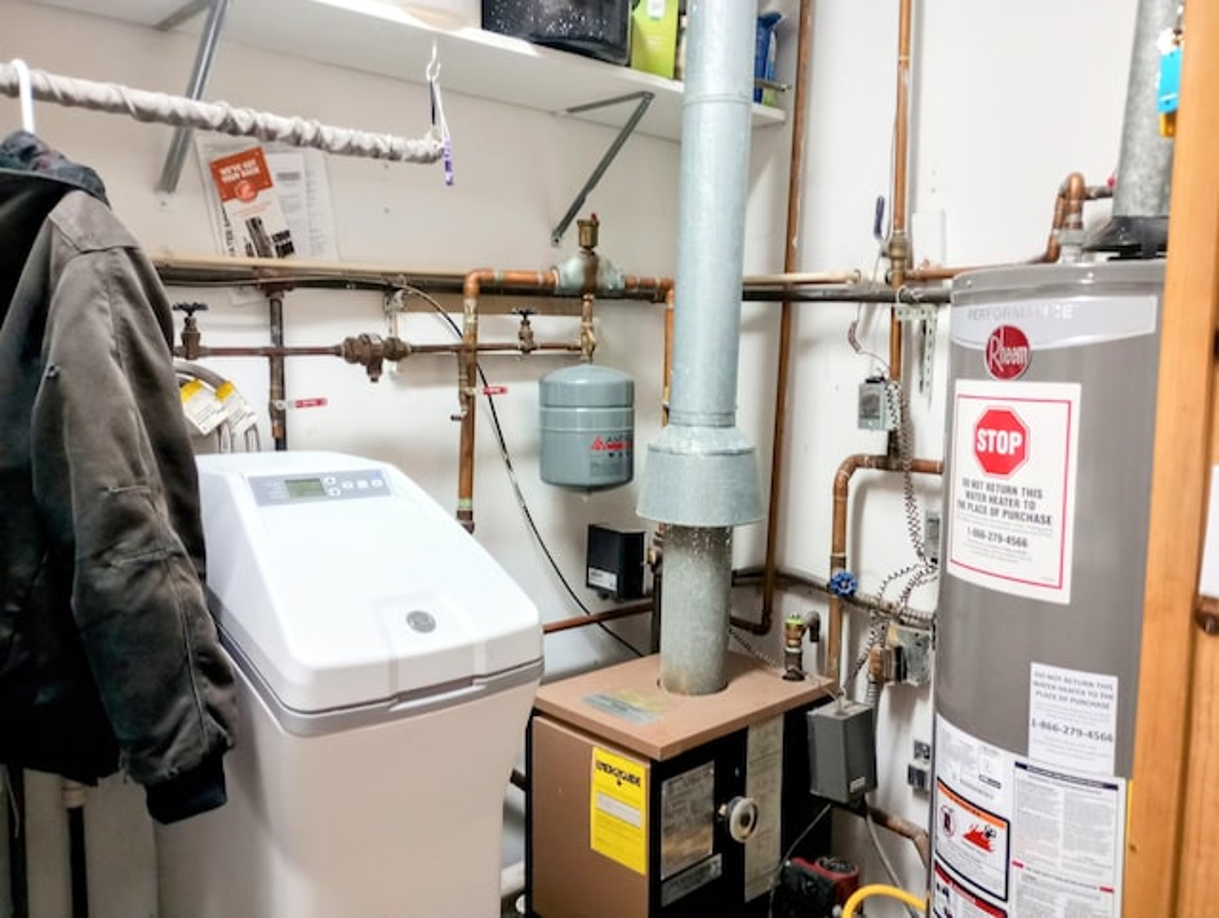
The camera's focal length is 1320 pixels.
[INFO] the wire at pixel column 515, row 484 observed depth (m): 2.78
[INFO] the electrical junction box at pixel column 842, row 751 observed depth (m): 2.43
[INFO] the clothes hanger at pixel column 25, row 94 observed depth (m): 1.80
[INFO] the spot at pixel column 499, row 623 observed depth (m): 1.88
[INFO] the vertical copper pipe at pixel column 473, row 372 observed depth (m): 2.52
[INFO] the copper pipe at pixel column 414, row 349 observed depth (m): 2.47
